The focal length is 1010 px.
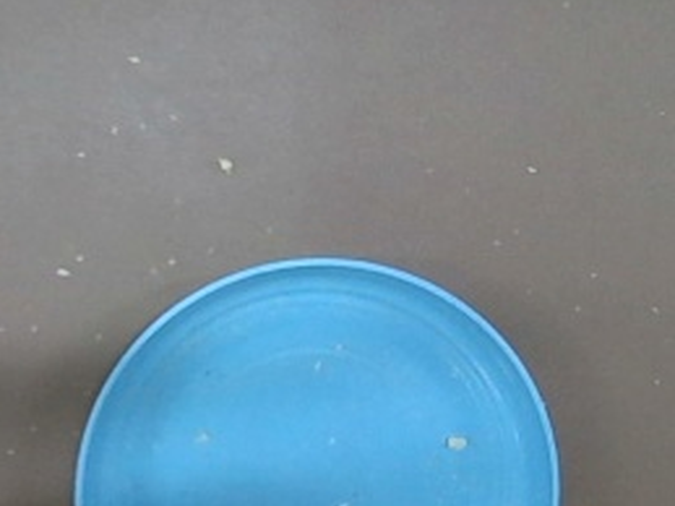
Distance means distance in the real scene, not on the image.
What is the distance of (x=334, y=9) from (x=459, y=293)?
0.429ft

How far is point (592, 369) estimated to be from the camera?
17.95 inches

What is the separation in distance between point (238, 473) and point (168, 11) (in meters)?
0.195

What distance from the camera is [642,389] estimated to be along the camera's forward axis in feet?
1.510

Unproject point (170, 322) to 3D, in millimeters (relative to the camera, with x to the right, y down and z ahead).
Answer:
(-67, 28, 400)

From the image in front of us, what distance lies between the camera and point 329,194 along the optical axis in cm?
43.2

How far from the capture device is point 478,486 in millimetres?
439

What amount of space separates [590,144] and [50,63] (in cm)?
23.0

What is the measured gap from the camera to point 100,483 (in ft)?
1.326

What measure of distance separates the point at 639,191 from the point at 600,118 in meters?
0.036

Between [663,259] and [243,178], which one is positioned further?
[663,259]

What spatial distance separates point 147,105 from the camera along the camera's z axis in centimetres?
41.7

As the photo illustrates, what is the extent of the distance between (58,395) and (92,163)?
0.325 ft

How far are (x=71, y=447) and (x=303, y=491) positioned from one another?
3.98 inches

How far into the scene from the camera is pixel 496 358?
42.6 cm

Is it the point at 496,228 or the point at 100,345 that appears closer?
the point at 100,345

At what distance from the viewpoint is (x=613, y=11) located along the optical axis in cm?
45.0

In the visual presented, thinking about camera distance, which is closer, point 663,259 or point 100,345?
point 100,345

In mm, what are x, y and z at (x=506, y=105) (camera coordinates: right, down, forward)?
(70, -61, 444)

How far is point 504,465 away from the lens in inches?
17.21

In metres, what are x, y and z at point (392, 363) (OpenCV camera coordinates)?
(0.022, 0.047, 0.431)
